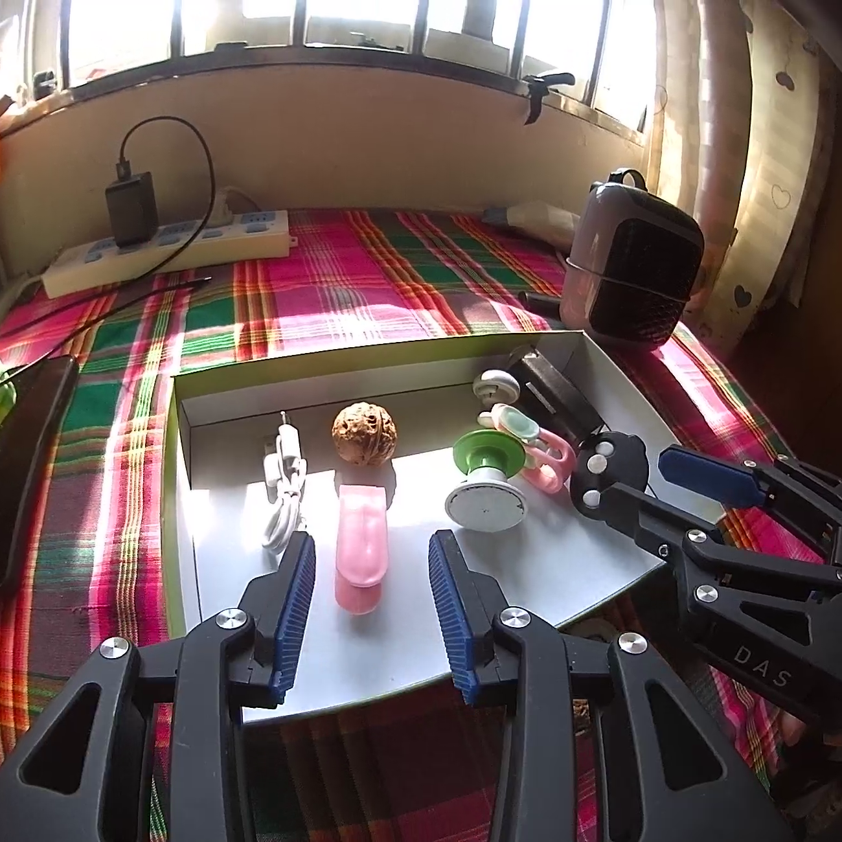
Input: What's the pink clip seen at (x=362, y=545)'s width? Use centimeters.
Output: 1.8 centimeters
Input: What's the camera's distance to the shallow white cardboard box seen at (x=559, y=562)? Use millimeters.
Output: 160 millimeters
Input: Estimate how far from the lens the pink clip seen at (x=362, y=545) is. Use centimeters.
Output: 13.4 centimeters
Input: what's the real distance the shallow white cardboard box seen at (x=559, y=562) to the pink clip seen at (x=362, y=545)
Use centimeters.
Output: 9.4 centimeters
